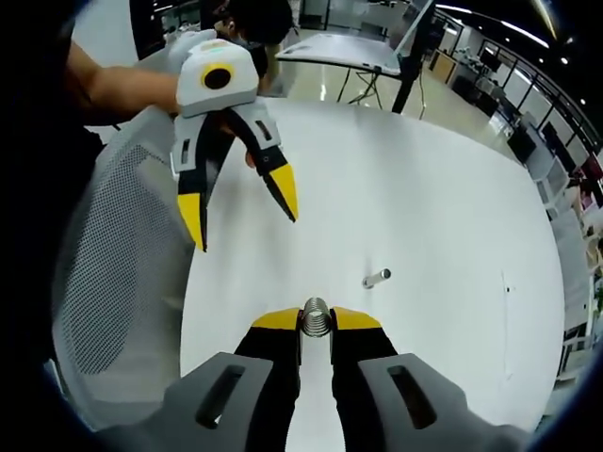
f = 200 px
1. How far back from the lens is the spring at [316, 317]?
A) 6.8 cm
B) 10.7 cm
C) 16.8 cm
B)
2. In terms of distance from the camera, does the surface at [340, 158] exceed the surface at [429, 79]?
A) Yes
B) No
B)
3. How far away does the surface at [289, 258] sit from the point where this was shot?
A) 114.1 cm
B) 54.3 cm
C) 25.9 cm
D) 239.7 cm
C)
